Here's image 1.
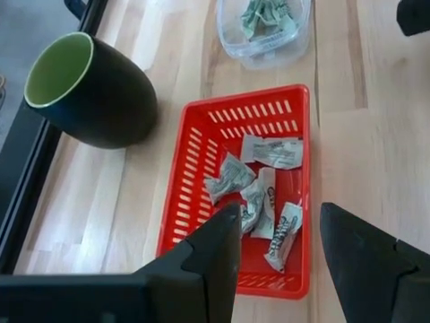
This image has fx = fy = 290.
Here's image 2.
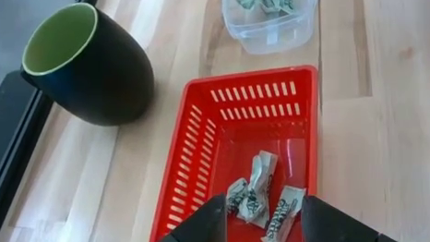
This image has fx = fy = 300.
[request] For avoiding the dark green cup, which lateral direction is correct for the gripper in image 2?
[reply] Right.
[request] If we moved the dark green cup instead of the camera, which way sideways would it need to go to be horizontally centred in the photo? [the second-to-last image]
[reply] Right.
